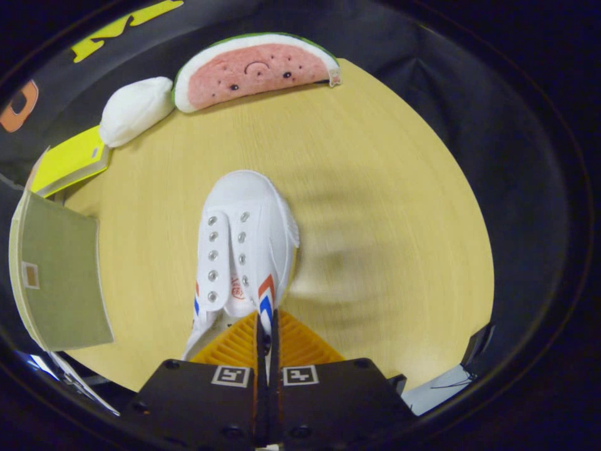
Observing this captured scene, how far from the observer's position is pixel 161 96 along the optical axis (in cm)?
21.9

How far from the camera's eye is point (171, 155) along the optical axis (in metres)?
0.262

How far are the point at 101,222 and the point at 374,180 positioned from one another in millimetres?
441

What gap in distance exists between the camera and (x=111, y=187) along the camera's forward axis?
247 mm

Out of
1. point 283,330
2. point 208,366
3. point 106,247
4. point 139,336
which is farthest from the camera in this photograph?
point 106,247

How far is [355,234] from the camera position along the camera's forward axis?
0.706 feet

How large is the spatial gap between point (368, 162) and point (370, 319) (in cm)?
21.5

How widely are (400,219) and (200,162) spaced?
281 millimetres

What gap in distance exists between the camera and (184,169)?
0.251m

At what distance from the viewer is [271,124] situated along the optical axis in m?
0.267

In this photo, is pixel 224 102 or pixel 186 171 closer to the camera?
pixel 186 171

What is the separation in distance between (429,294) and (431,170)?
194 mm

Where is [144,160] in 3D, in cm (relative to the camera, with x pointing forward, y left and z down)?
(26.4, 27.4, -14.0)

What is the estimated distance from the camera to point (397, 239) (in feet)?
0.698

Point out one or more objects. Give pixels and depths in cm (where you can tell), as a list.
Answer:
- round light wooden table (395, 207): 22.4 cm
- soft watermelon slice toy (256, 71)
- white stuffed pouch (136, 110): 20.1 cm

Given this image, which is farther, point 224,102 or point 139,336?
point 224,102

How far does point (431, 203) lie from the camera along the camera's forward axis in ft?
0.739

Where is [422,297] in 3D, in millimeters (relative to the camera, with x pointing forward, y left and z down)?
(190, -149, 94)
